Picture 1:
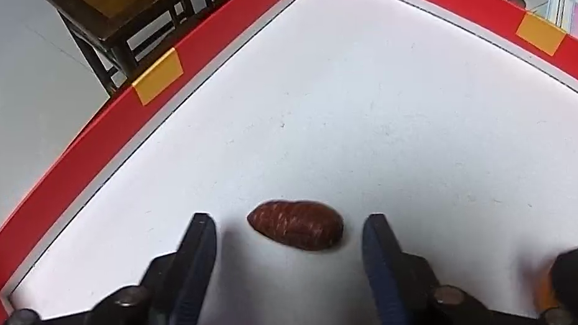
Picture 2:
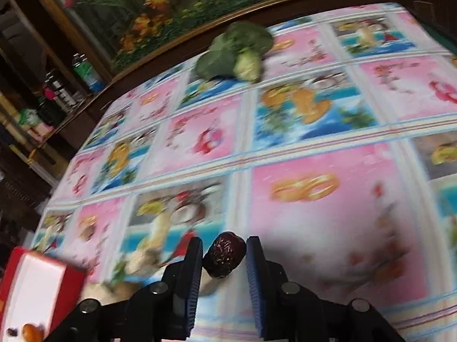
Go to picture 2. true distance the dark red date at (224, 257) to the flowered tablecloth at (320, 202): 0.09 m.
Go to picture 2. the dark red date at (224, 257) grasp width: 0.02 m.
